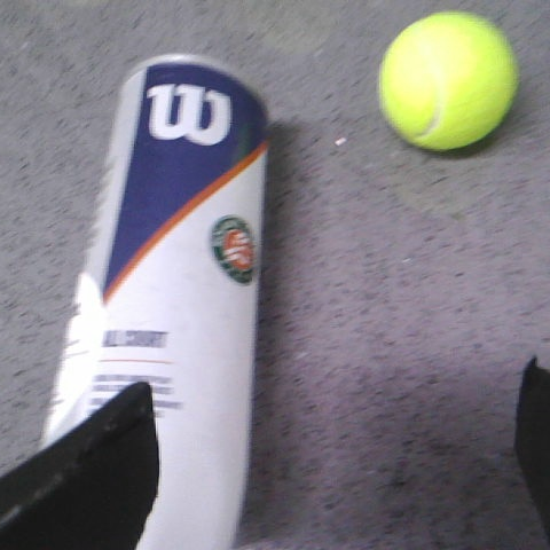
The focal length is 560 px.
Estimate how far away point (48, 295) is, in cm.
29.3
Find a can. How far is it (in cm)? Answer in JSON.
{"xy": [181, 287], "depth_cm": 20.9}
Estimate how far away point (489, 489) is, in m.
0.230
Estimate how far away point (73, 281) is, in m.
0.295
